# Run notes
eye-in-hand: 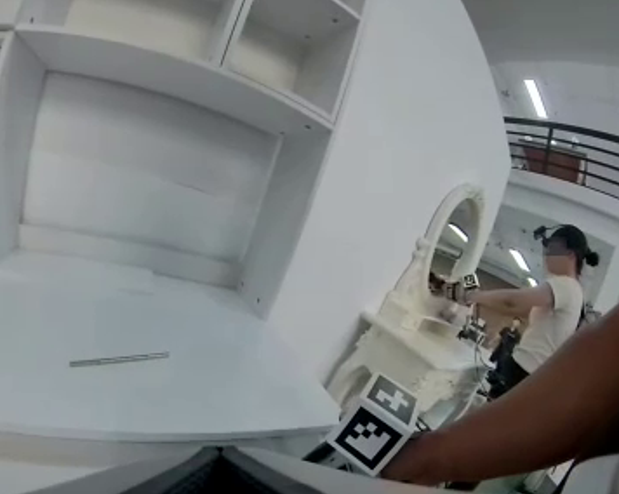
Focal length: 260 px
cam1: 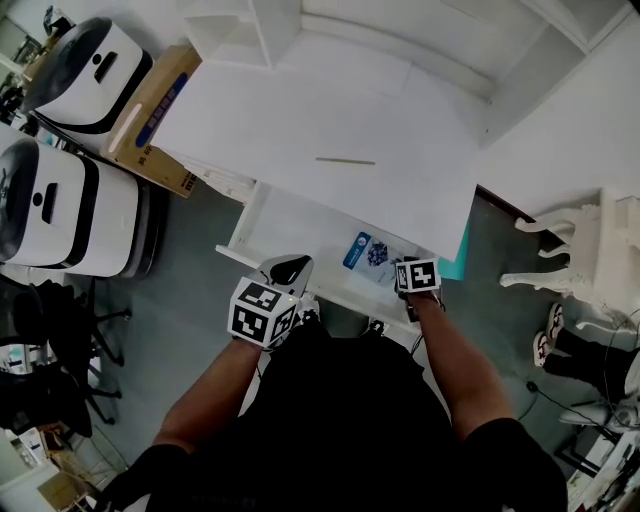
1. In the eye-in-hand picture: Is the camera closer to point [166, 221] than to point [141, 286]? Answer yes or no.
No
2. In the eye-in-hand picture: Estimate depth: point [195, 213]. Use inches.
Roughly 29.5 in.
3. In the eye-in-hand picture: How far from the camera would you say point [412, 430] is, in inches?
The depth is 8.8 in.
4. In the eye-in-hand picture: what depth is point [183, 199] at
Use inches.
The depth is 28.3 in.
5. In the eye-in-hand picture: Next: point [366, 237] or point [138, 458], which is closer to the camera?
Point [138, 458] is in front.
